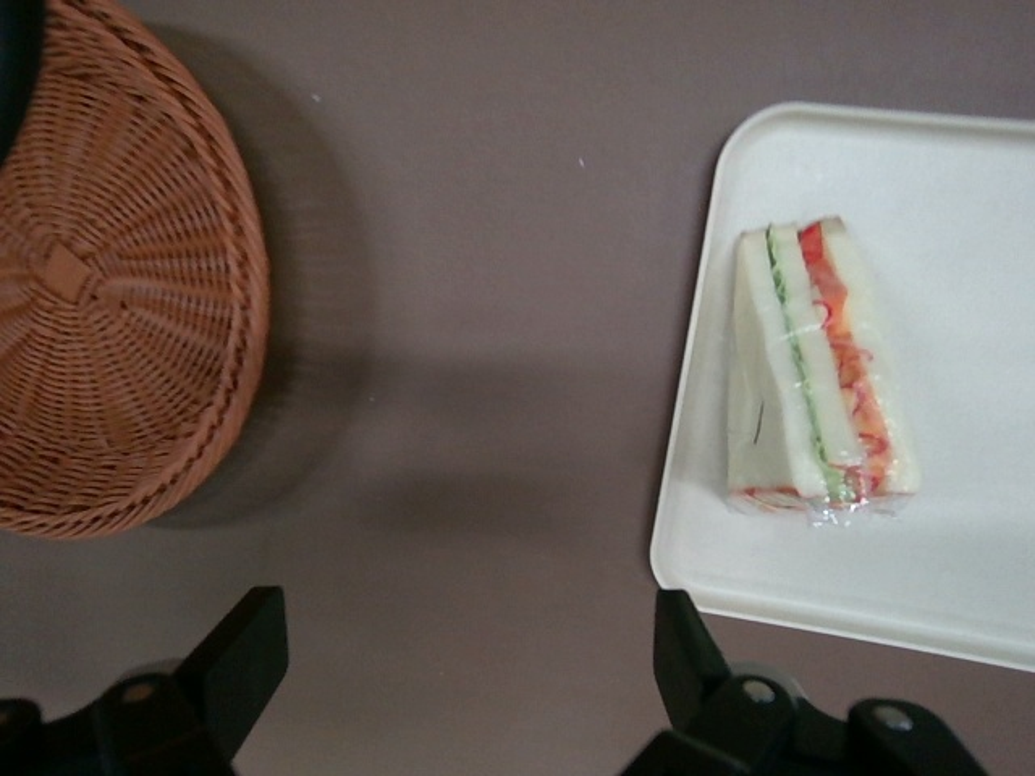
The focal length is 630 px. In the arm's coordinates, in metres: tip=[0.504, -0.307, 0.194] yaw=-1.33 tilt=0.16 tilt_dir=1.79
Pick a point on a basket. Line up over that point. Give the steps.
Basket: at (112, 322)
Spot straight below the gripper: (555, 433)
Gap right in the picture ≈ -0.258 m
Gap up in the picture ≈ 0.064 m
Picture right, in the arm's axes = (cos(yaw), sin(yaw)) = (cos(-1.33), sin(-1.33)) = (0.238, -0.971)
Picture up, in the arm's axes = (-sin(yaw), cos(yaw)) = (0.971, 0.238)
Move = gap right × picture right + gap up × picture up = -0.258 × (0.238, -0.971) + 0.064 × (0.971, 0.238) = (0.001, 0.266) m
Goal = tip + move = (0.504, -0.307) + (0.001, 0.266) = (0.505, -0.041) m
Length of the move = √(0.001² + 0.266²) = 0.266 m
Lined up before moving (within 0.02 m)? 0.266 ≥ 0.02, so no
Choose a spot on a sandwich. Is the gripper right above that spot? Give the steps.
Sandwich: at (817, 374)
Spot straight below the gripper: (555, 433)
Gap right in the picture ≈ 0.116 m
Gap up in the picture ≈ 0.044 m
Picture right, in the arm's axes = (cos(yaw), sin(yaw)) = (cos(-1.33), sin(-1.33)) = (0.238, -0.971)
Picture up, in the arm's axes = (-sin(yaw), cos(yaw)) = (0.971, 0.238)
Move = gap right × picture right + gap up × picture up = 0.116 × (0.238, -0.971) + 0.044 × (0.971, 0.238) = (0.070, -0.102) m
Goal = tip + move = (0.504, -0.307) + (0.070, -0.102) = (0.574, -0.409) m
Length of the move = √(0.070² + (-0.102)²) = 0.124 m
Lined up (within 0.02 m)? 0.124 ≥ 0.02, so no
